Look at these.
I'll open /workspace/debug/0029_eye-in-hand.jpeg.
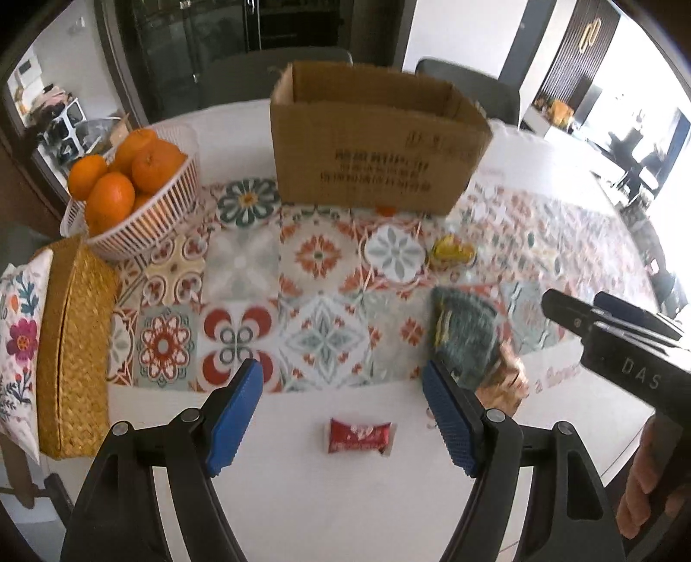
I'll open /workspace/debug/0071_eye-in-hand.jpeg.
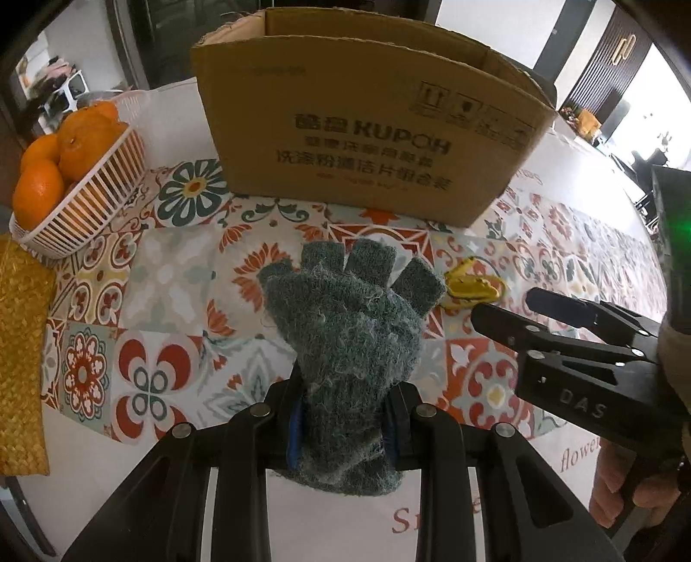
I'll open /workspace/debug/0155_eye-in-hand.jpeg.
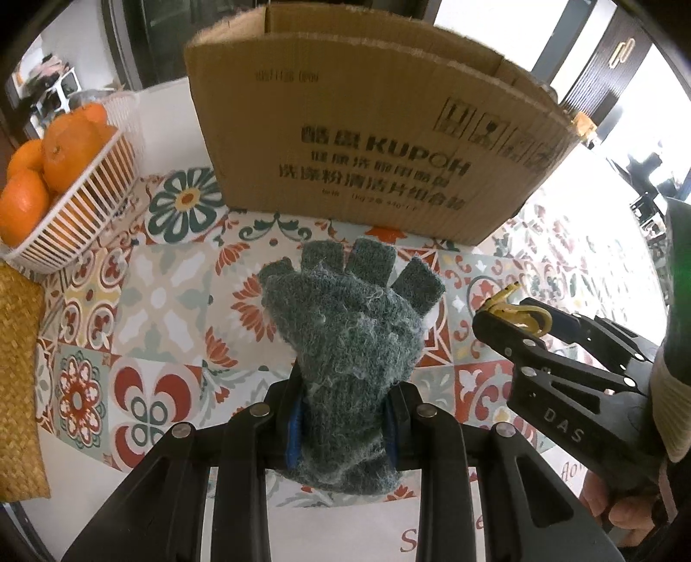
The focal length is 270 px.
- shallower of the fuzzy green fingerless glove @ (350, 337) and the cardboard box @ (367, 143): The fuzzy green fingerless glove.
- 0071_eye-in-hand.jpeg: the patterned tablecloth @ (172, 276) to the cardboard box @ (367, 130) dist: 19.0 centimetres.
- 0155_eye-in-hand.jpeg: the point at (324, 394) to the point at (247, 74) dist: 14.9 centimetres.
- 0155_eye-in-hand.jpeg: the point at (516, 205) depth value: 16.0 centimetres.
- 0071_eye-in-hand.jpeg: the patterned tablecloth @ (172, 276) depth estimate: 19.3 centimetres.
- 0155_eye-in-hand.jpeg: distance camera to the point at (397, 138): 12.9 centimetres.
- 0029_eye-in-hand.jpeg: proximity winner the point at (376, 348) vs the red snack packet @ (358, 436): The red snack packet @ (358, 436).
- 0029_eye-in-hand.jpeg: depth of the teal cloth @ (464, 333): 25.0 centimetres.
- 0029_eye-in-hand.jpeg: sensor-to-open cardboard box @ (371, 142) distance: 23.8 centimetres.
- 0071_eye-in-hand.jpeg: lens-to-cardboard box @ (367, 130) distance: 14.8 centimetres.
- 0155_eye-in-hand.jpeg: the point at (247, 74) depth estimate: 9.2 centimetres.
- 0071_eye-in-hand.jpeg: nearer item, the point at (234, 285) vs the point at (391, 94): The point at (391, 94).
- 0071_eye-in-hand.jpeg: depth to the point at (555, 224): 26.6 centimetres.
